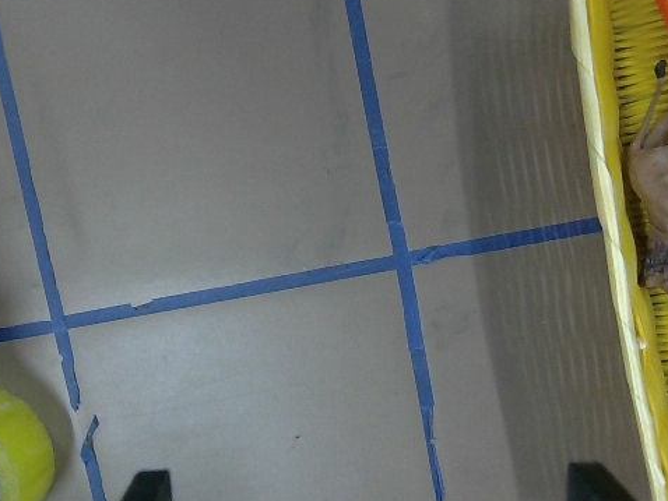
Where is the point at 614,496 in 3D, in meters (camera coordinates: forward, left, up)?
(0.129, -0.055, -0.048)

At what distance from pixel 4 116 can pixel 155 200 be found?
119 millimetres

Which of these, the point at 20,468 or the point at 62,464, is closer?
the point at 20,468

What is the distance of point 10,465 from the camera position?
0.415 meters

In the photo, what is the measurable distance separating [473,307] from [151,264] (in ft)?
0.719

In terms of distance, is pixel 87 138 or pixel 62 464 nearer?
pixel 87 138

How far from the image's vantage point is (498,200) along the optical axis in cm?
42.4

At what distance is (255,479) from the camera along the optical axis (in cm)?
45.6

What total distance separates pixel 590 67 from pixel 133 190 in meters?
0.292

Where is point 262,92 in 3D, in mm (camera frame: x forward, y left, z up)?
(425, 47, 104)

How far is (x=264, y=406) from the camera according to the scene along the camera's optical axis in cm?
44.9

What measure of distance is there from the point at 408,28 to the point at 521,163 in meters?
0.113

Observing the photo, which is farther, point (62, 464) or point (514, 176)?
point (62, 464)

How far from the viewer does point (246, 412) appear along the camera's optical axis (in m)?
0.450

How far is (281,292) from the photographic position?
0.439m

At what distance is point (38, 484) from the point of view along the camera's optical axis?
0.440 metres

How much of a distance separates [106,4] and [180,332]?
0.738ft

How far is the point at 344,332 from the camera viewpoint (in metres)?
0.440

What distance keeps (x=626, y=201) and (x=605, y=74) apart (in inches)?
3.24

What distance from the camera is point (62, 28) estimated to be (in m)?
0.427

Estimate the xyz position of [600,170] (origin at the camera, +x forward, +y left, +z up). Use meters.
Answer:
(0.351, -0.142, 0.043)
